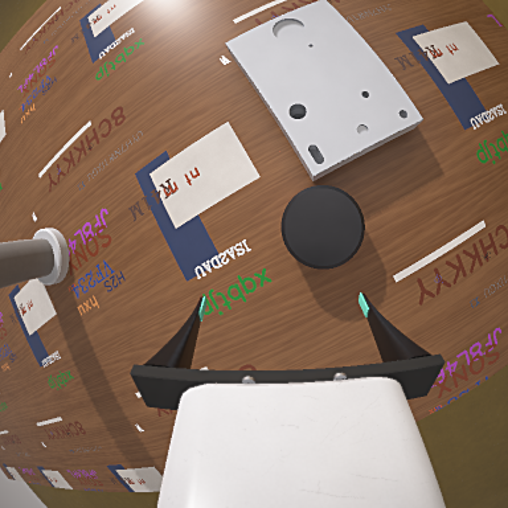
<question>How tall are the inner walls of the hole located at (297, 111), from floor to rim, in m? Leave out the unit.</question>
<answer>0.028</answer>
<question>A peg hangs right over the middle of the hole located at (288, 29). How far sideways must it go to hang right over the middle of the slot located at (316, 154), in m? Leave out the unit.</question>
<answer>0.167</answer>
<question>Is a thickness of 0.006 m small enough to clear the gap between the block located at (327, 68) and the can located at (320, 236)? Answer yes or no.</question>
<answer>Yes</answer>
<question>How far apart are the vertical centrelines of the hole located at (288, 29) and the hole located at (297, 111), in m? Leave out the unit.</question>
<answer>0.117</answer>
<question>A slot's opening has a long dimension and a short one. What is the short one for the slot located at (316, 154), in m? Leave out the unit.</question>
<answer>0.010</answer>
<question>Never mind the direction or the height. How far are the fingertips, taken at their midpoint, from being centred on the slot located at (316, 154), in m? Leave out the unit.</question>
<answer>0.120</answer>
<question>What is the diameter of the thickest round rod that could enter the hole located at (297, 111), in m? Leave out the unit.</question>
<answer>0.019</answer>
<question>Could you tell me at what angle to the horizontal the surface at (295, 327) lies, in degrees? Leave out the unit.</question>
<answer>0</answer>
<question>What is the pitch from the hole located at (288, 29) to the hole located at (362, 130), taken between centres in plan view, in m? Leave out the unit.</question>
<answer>0.156</answer>
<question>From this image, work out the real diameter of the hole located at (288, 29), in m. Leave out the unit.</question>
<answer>0.039</answer>
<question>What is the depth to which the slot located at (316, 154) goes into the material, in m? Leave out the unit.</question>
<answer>0.016</answer>
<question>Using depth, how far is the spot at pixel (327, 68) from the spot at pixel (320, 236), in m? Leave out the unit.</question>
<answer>0.188</answer>
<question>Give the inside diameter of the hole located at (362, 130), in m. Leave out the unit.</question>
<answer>0.013</answer>
